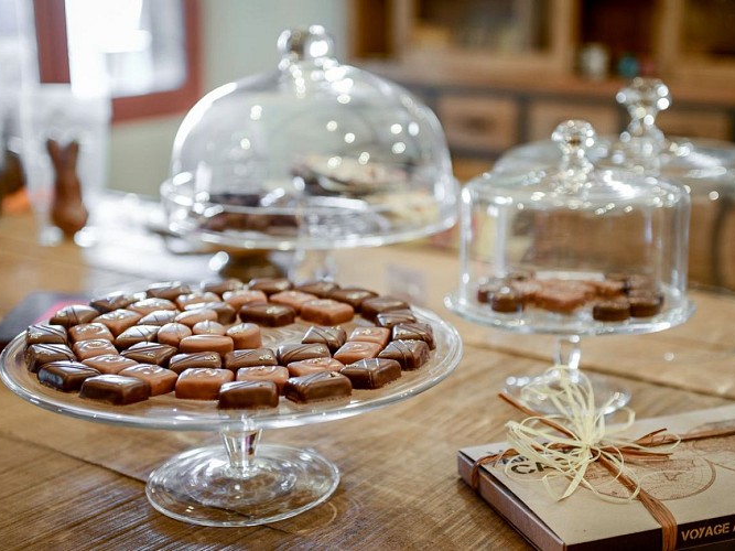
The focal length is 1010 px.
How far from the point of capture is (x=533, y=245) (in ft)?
4.57

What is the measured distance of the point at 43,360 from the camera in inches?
35.3

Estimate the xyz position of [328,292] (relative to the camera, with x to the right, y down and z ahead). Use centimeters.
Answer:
(-4, 2, 109)

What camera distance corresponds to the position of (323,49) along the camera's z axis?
5.49ft

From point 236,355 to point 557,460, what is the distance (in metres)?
0.30

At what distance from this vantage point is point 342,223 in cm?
152

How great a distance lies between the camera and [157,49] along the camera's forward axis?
140 inches

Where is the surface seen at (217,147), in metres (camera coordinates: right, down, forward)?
(-0.25, -0.22, 1.72)

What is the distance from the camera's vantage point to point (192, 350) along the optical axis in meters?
0.92

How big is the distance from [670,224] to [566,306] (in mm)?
291

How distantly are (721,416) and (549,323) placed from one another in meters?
0.20

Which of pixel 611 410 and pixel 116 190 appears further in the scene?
pixel 116 190

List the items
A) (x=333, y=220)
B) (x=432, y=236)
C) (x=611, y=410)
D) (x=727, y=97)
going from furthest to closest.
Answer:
1. (x=727, y=97)
2. (x=432, y=236)
3. (x=333, y=220)
4. (x=611, y=410)

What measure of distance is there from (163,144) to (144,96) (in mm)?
214

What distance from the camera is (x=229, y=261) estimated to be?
1712mm

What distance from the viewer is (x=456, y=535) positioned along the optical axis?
89cm

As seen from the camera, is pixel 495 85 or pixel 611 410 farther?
pixel 495 85

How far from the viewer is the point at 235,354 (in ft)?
2.97

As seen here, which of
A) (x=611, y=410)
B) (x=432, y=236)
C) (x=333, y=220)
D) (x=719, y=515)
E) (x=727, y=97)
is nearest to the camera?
(x=719, y=515)

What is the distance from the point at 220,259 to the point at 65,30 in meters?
1.71

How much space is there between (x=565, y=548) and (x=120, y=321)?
0.48 meters

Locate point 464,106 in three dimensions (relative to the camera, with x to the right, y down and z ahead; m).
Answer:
(0.37, -0.64, 3.81)

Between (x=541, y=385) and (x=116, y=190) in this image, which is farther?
(x=116, y=190)
